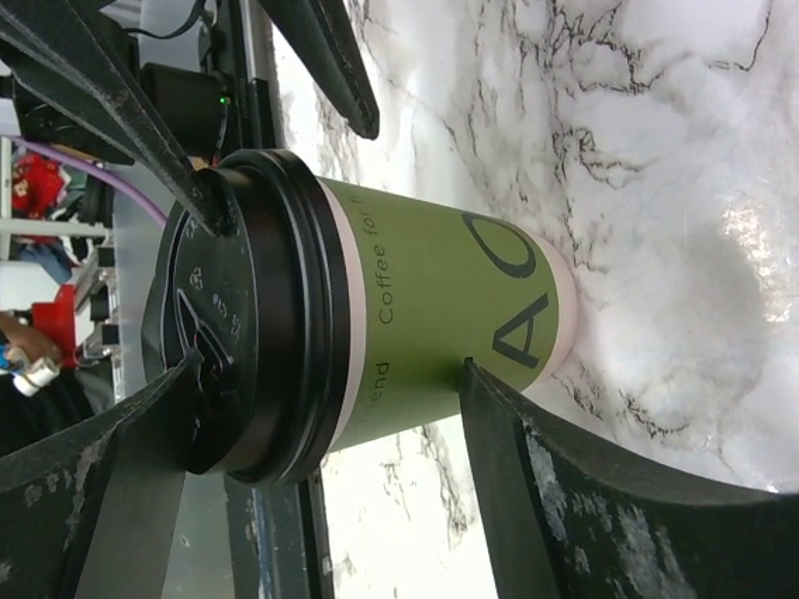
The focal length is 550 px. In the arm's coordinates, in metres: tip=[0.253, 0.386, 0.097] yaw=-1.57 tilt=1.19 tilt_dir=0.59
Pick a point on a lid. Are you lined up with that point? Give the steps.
Lid: pixel (251, 321)
Spot straight below the gripper: (330, 382)
Gap right in the image ≈ 0.019 m, after correcting for the viewing angle (in raw pixels, the point is left of the landing spot)
Gap up in the image ≈ 0.017 m
Image right, in the arm's axes = (cos(yaw), sin(yaw)) = (cos(-1.57), sin(-1.57)) = (0.001, -1.000)
Image up, in the arm's axes = (-sin(yaw), cos(yaw)) = (1.000, 0.001)
Move = gap right · image right + gap up · image up = 0.019 · (0.001, -1.000) + 0.017 · (1.000, 0.001) = (0.017, -0.019) m
Goal = tip + move = (0.253, 0.386) + (0.017, -0.019) = (0.270, 0.367) m
Distance to move = √(0.017² + (-0.019)²) = 0.025 m
Lined up (within 0.02 m)? 0.025 ≥ 0.02, so no
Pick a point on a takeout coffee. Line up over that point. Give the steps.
Takeout coffee: pixel (448, 321)
Spot straight below the gripper: (330, 382)
Gap right in the image ≈ 0.026 m
Gap up in the image ≈ 0.016 m
Image right, in the arm's axes = (cos(yaw), sin(yaw)) = (cos(-1.57), sin(-1.57)) = (0.001, -1.000)
Image up, in the arm's axes = (-sin(yaw), cos(yaw)) = (1.000, 0.001)
Move = gap right · image right + gap up · image up = 0.026 · (0.001, -1.000) + 0.016 · (1.000, 0.001) = (0.016, -0.026) m
Goal = tip + move = (0.253, 0.386) + (0.016, -0.026) = (0.269, 0.360) m
Distance to move = √(0.016² + (-0.026)²) = 0.031 m
Lined up before the move (within 0.02 m)? 0.031 ≥ 0.02, so no
